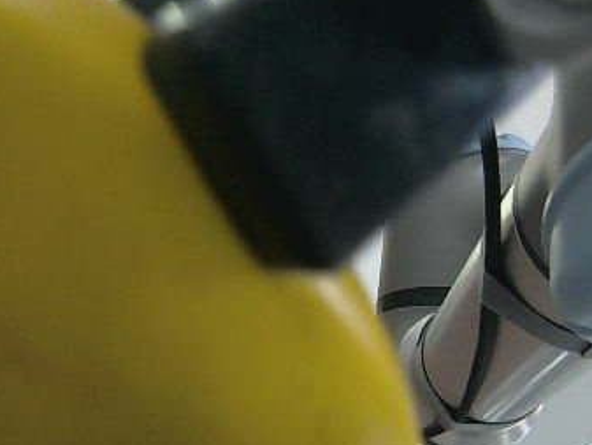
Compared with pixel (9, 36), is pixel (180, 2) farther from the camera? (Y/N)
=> Y
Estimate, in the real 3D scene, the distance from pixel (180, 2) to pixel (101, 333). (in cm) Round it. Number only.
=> 6
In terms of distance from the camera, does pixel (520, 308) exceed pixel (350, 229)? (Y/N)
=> Y
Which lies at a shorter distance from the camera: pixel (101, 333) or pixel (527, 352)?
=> pixel (101, 333)
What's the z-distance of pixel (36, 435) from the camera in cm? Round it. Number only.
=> 6
